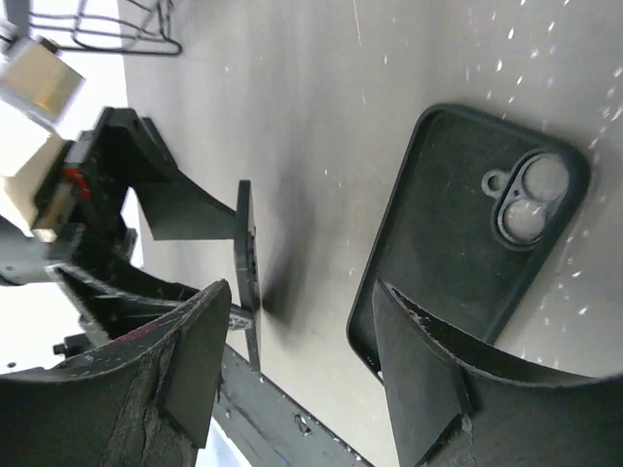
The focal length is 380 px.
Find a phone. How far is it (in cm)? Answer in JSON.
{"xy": [488, 194], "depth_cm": 16.2}
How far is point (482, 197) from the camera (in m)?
0.17
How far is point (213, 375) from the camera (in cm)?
11.8
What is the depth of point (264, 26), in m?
0.29
